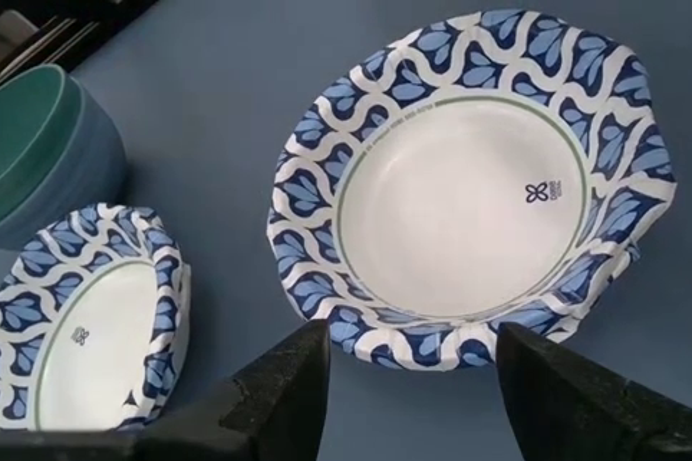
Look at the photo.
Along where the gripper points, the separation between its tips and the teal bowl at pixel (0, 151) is 302 millimetres.
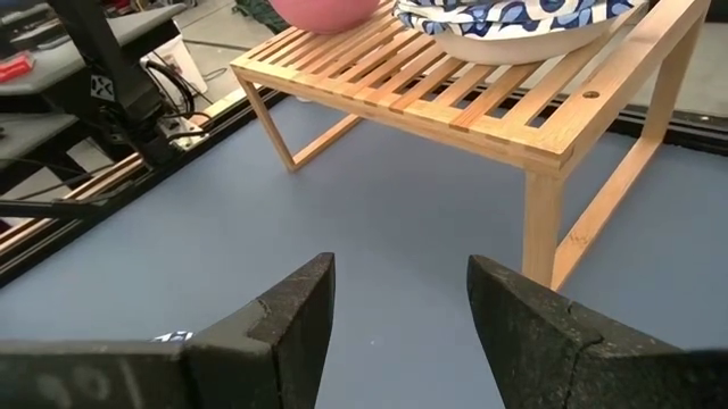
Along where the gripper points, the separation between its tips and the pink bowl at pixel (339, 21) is 349 millimetres.
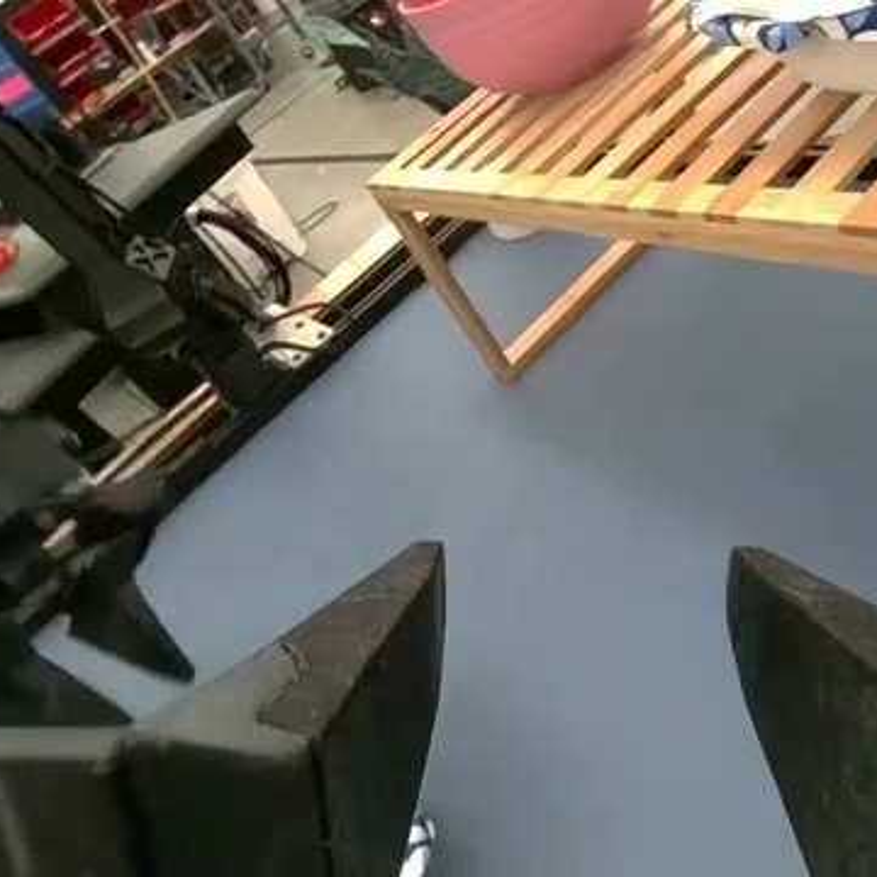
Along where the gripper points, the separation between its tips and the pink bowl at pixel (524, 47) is 360 millimetres.
